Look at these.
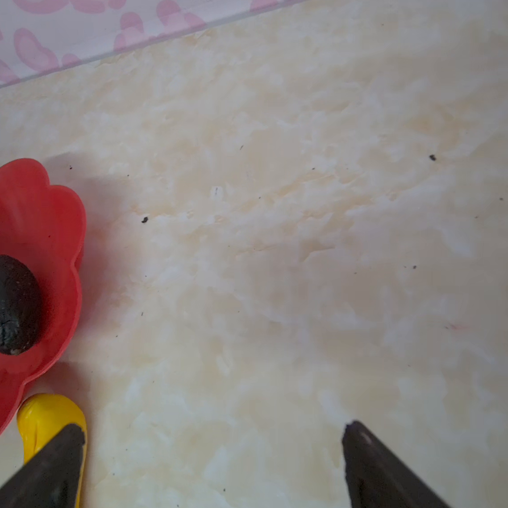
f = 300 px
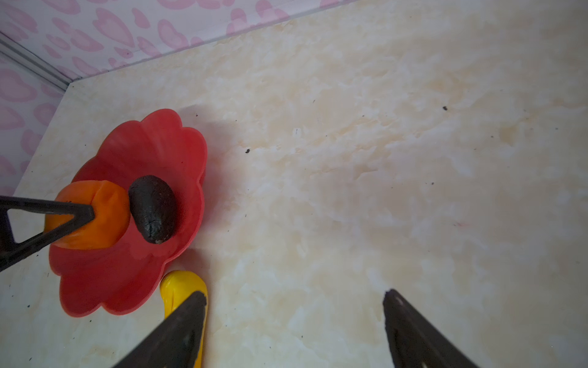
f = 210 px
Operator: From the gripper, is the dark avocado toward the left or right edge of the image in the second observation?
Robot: left
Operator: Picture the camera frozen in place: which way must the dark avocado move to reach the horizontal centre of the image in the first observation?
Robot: right
